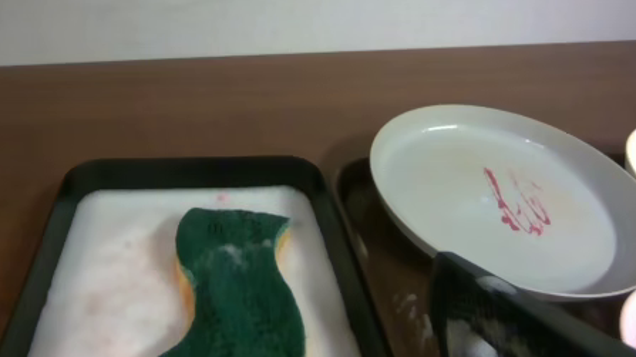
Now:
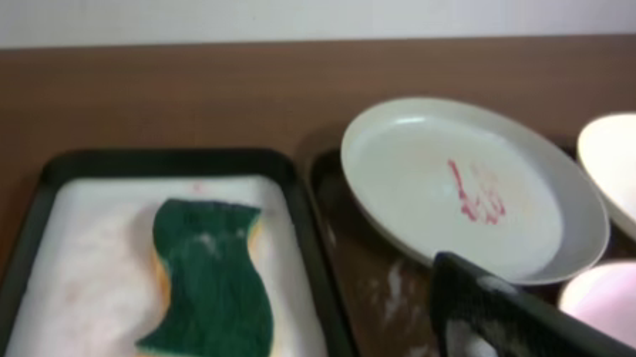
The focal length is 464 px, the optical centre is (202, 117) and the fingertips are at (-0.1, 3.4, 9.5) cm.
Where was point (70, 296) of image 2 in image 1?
[91, 309]
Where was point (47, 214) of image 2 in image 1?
[68, 225]
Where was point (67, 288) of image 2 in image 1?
[88, 300]
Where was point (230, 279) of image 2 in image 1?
[258, 291]
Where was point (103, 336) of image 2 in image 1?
[125, 350]
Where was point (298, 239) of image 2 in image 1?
[327, 251]
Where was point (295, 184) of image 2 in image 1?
[323, 194]
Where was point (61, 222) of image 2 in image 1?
[82, 234]
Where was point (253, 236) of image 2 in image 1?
[281, 247]
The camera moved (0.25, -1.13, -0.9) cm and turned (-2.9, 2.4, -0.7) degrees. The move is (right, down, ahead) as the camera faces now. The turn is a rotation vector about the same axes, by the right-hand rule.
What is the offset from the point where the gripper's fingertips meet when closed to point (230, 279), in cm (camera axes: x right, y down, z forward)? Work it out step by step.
In image 1: (258, 291)
Lens distortion: small
Corrected for the turn = (258, 291) rotated by (2.9, -2.4, 0.7) degrees = (236, 265)
Parallax in y = 265 - 279 = -14 px
Pixels from centre = 265 - 117 = 148 px
Depth = (focal length * move down - pixels from centre * move ahead) / parallax = (464 * (-1.13) - 148 * (-0.9)) / (-14) = (-524.32 - (-133.2)) / (-14) = -391.12 / (-14) = 27.9 cm
Right of the camera = (x - centre x) * depth / focal length = (230 - 202) * 27.9 / 464 = 1.7 cm
Down from the camera = (y - centre y) * depth / focal length = (279 - 117) * 27.9 / 464 = 9.7 cm
Offset = (right, down, depth) - fingertips = (1.7, 9.7, 27.9) - (-0.1, 3.4, 9.5) = (1.8, 6.3, 18.4) cm
Would closing now pinch that exact spot? no
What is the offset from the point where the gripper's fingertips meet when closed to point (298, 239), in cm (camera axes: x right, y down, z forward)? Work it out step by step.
In image 1: (327, 251)
Lens distortion: small
Corrected for the turn = (327, 251) rotated by (2.9, -2.4, 0.7) degrees = (303, 226)
Parallax in y = 226 - 239 = -13 px
Pixels from centre = 226 - 117 = 109 px
Depth = (focal length * move down - pixels from centre * move ahead) / parallax = (464 * (-1.13) - 109 * (-0.9)) / (-13) = (-524.32 - (-98.1)) / (-13) = -426.22 / (-13) = 32.8 cm
Right of the camera = (x - centre x) * depth / focal length = (298 - 202) * 32.8 / 464 = 6.8 cm
Down from the camera = (y - centre y) * depth / focal length = (239 - 117) * 32.8 / 464 = 8.6 cm
Offset = (right, down, depth) - fingertips = (6.8, 8.6, 32.8) - (-0.1, 3.4, 9.5) = (6.9, 5.2, 23.3) cm
Would closing now pinch that exact spot? no
